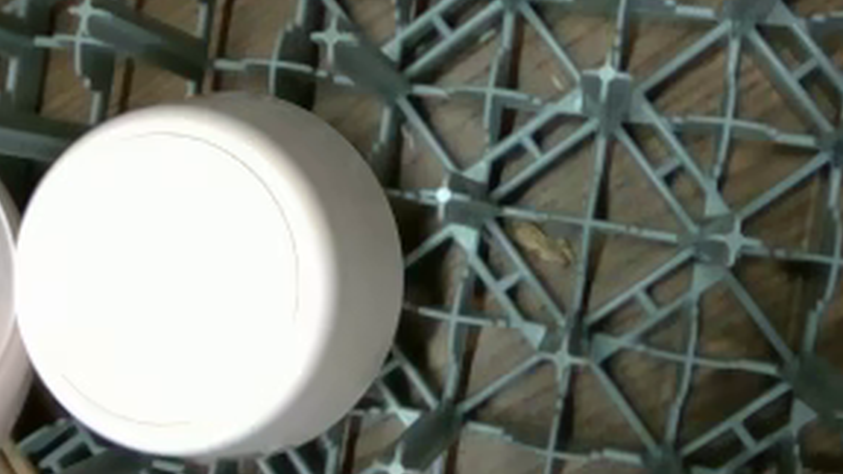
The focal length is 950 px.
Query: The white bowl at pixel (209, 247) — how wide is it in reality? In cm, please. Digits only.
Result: 11.1
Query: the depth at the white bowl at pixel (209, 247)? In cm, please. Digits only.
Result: 26.1
